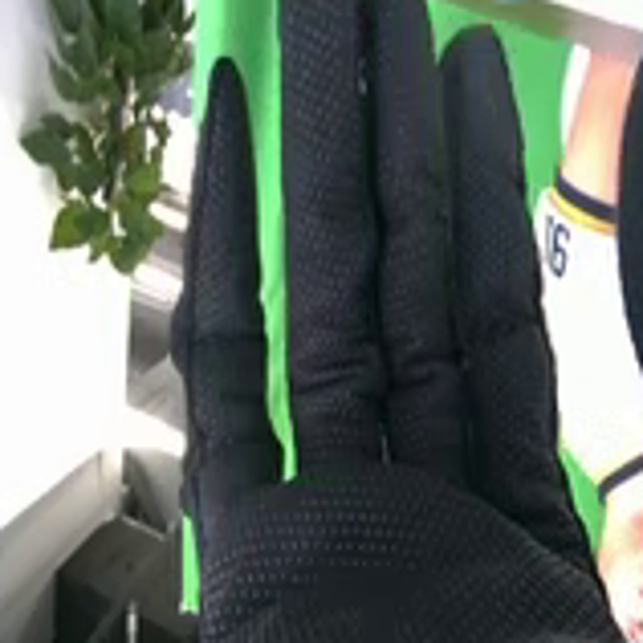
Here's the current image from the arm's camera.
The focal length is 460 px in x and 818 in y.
The leafy plant at <111, 63> or point <30, 628>, farther from camera? Answer in JSON.
=> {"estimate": "point <30, 628>"}
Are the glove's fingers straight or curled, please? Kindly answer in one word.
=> Straight
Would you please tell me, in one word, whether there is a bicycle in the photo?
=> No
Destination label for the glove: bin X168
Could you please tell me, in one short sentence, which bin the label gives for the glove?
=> The label gives bin X168 for the glove.
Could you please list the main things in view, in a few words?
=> Black glove, leafy plant, green backdrop, printed figure
What depth would a depth sensor at the camera report for point <160, 189>, in feet? Answer in JSON.
=> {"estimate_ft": 9.5}
